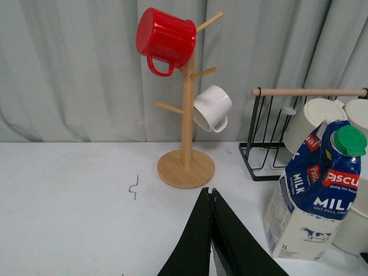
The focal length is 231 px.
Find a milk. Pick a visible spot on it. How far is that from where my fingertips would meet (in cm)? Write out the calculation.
Where the fingertips would meet: pixel (204, 190), depth ≈ 10.2 cm
Milk: pixel (313, 192), depth ≈ 25.3 cm
Ahead = object depth - fingertip depth = 25.3 - 10.2 = 15.1 cm
Right of the fingertips ≈ 13.5 cm
Down from the fingertips ≈ 3.6 cm
Distance = √(ahead² + right² + down²) = √(15.1² + 13.5² + 3.6²) = 20.6 cm
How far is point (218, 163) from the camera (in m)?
0.526
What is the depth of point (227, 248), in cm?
6.8
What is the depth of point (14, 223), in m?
0.379
